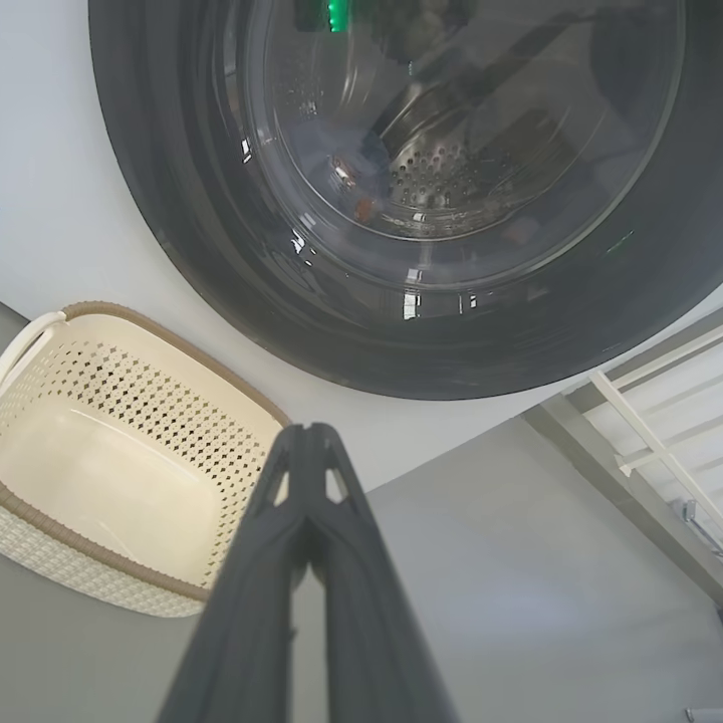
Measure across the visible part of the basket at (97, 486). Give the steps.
Real size ≈ 22.8 cm
Opposite edges: (54, 580), (168, 333)
Size in pixels = sqrt((168 - 54)^2 + (580 - 333)^2) = 272 px
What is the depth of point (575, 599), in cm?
104.4
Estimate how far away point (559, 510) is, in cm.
125.2
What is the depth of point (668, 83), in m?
0.294
